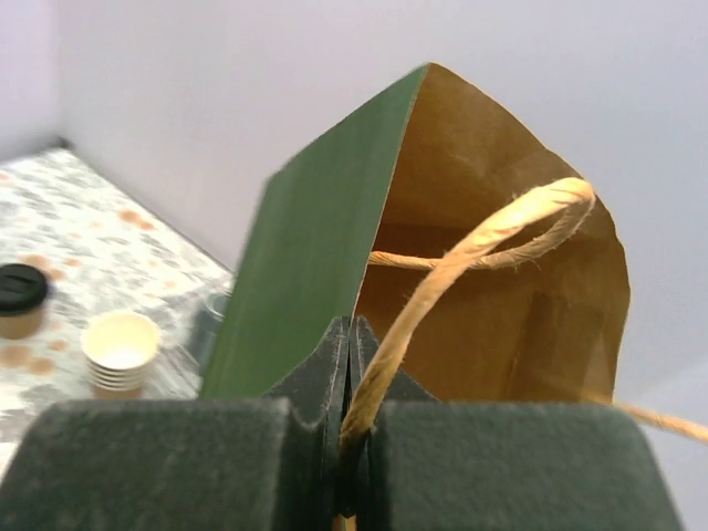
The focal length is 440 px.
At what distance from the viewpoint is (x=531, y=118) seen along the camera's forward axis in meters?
0.54

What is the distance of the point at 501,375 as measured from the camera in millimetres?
253

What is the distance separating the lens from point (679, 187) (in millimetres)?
510

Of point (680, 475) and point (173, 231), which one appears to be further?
point (173, 231)

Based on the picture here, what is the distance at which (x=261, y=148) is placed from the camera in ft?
2.46

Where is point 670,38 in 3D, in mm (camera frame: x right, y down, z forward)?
(331, -243, 450)

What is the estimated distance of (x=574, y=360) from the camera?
0.21 m

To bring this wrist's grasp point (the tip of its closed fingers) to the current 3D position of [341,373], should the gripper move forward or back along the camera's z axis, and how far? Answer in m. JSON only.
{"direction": "back", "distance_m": 0.055}

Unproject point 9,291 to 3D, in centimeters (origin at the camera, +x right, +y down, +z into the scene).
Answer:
(-46.6, 2.9, 58.0)

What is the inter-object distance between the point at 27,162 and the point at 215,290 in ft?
1.55

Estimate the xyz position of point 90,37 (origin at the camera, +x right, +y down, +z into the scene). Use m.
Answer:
(-0.492, -0.434, 0.799)

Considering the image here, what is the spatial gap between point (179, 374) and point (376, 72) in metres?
0.56

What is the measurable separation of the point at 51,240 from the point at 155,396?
362 mm

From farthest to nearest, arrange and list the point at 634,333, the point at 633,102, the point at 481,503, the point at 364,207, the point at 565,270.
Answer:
the point at 634,333 → the point at 633,102 → the point at 565,270 → the point at 364,207 → the point at 481,503

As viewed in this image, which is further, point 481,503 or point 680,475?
point 680,475

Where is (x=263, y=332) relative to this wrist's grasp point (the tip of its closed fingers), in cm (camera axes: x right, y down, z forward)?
(-4.3, 1.1, 6.4)

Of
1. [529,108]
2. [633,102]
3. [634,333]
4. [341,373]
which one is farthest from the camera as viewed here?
[634,333]

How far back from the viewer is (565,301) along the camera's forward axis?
21.9 cm

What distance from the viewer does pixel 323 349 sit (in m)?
0.11

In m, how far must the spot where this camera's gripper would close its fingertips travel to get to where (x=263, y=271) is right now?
0.12

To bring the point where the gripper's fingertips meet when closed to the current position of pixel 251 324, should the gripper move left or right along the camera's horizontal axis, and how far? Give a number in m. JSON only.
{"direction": "left", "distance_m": 0.055}

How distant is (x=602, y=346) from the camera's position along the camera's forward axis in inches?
7.77

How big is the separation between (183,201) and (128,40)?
0.30 m

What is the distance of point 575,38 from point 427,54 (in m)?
0.17

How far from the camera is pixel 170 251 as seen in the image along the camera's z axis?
0.87 m

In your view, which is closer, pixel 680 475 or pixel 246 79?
pixel 680 475

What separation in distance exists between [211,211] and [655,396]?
821 mm
